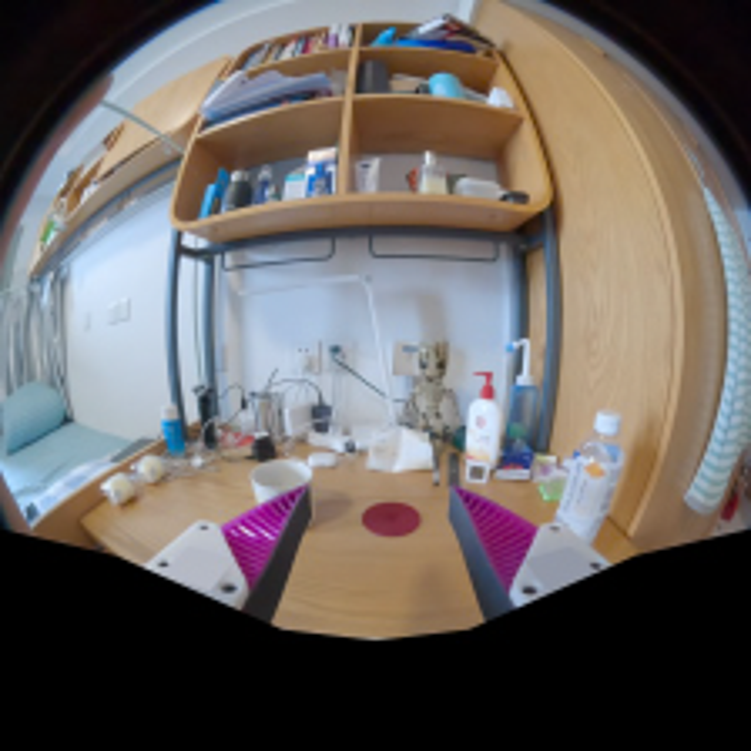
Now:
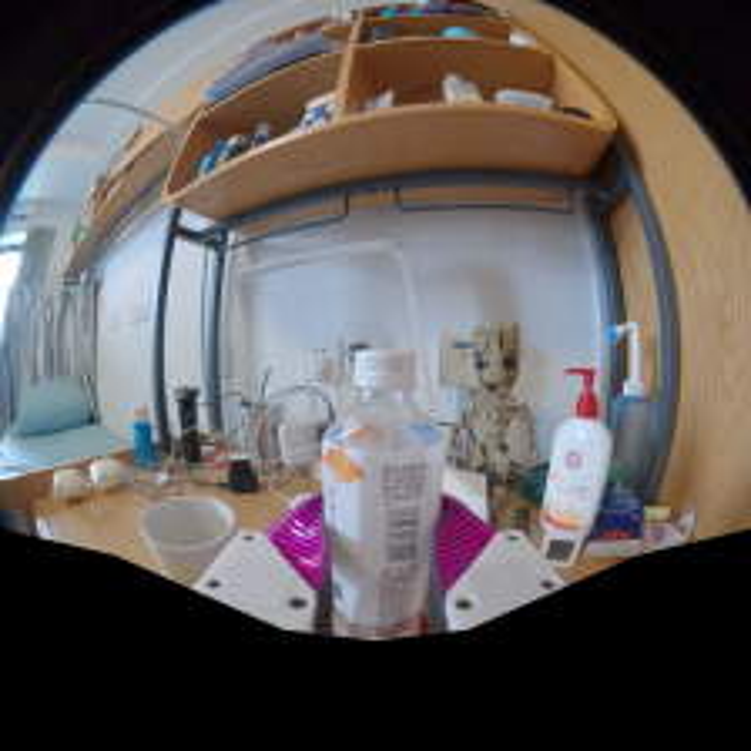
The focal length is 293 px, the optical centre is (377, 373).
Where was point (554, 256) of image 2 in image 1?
[478, 283]
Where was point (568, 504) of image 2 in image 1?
[479, 448]
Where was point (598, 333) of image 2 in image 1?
[506, 337]
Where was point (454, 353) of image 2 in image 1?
[403, 354]
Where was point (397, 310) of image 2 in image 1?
[362, 321]
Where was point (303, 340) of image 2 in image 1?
[289, 341]
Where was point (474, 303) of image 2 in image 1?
[417, 317]
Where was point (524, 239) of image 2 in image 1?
[457, 270]
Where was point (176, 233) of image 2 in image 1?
[180, 252]
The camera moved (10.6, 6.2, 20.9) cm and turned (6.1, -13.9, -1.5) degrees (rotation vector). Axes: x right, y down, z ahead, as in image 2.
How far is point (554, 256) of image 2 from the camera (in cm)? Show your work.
In image 1: (478, 283)
Lens distortion: too large to triangulate
Depth by eye ≈ 43.5 cm
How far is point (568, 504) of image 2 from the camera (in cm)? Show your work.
In image 1: (479, 448)
Lens distortion: too large to triangulate
Depth by eye ≈ 24.3 cm
